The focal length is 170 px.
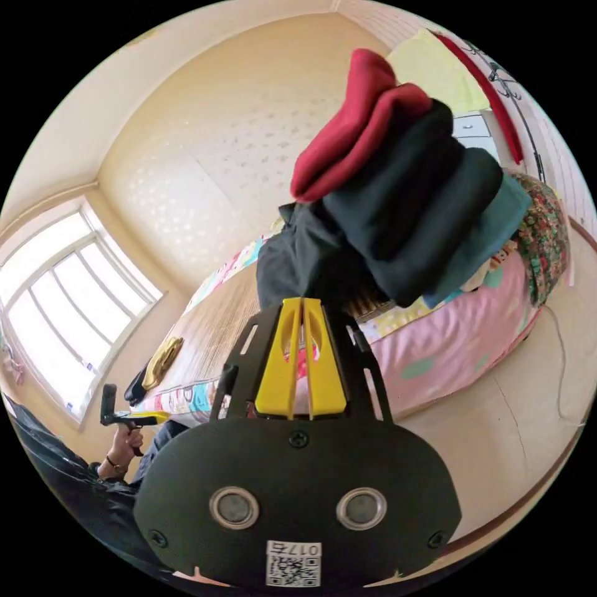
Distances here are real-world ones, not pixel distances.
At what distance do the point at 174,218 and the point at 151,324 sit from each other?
154.2 cm

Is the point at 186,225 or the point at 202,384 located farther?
the point at 186,225

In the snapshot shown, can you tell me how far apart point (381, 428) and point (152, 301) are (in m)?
3.195

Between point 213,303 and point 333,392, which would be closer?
point 333,392

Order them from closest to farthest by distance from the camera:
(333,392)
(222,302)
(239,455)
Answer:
(239,455) → (333,392) → (222,302)

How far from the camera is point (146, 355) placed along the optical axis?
162.4cm

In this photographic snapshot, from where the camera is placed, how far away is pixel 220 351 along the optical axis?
620 millimetres

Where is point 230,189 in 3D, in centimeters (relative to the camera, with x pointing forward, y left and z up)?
(183.9, 83.8, 135.9)

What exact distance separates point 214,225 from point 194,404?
7.368 feet

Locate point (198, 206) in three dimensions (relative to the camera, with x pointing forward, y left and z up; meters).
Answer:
(1.929, 1.337, 1.240)

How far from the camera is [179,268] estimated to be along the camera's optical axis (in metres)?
2.437

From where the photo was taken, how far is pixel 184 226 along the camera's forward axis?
2.070 m

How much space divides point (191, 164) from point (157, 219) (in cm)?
96.9

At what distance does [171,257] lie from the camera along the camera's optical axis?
7.600 feet

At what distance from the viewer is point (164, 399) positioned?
2.029 feet

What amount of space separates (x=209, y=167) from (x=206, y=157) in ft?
0.473

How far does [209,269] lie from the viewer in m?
2.485

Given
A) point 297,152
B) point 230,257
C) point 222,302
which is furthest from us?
point 230,257

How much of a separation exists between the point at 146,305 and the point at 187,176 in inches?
79.77

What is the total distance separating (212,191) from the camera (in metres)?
1.830

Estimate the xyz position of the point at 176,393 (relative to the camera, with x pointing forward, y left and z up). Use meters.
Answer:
(0.582, 0.539, -0.413)

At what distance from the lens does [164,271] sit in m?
2.433

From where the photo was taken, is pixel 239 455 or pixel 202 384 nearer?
pixel 239 455
